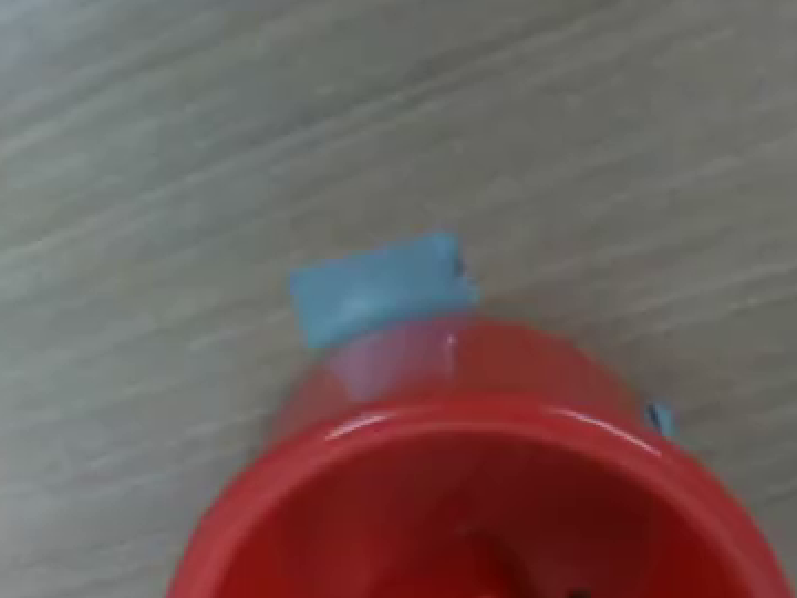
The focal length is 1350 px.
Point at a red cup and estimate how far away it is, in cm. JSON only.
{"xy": [461, 477], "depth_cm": 26.8}
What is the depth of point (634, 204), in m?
0.256
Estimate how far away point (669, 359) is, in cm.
26.3
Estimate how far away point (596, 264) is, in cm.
25.9
